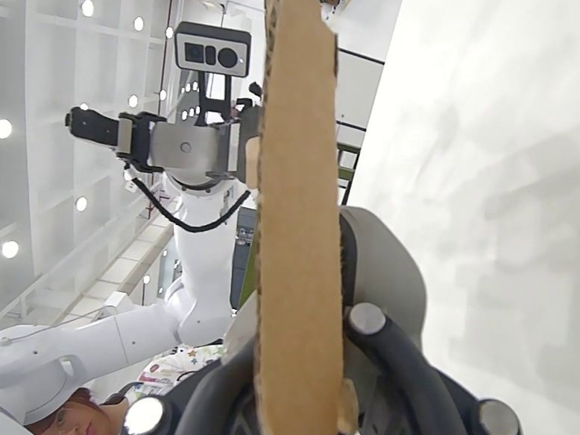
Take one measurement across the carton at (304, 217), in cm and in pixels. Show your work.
Real span ≈ 1.9 cm
Edges: (258, 217), (339, 217)
Span in the image = 339 - 258 = 81 px
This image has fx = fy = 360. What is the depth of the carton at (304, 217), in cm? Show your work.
Depth = focal length × real span / span in the image = 360 × 1.9 / 81 = 8.4 cm
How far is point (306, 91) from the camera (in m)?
0.087
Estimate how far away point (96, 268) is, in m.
5.621
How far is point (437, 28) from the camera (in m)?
0.426
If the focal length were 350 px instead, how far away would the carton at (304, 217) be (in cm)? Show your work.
Depth = focal length × real span / span in the image = 350 × 1.9 / 81 = 8.2 cm
